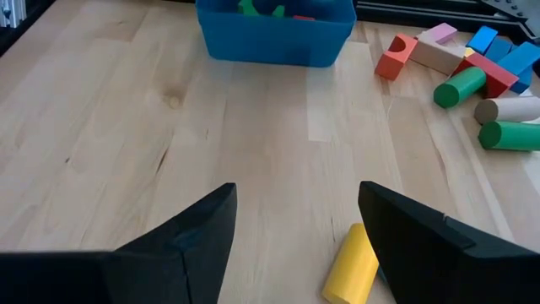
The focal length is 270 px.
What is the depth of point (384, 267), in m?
0.087
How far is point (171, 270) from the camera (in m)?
0.054
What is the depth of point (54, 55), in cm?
34.0
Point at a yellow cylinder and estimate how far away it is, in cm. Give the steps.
Location: (353, 263)
Endpoints: (335, 259), (375, 273)
Size in pixels = sqrt((375 - 335)^2 + (273 - 259)^2) = 42 px
Physical size: about 3.0 cm
Depth = focal length * physical size / size in pixels = 270 * 3.0 / 42 = 19.3 cm
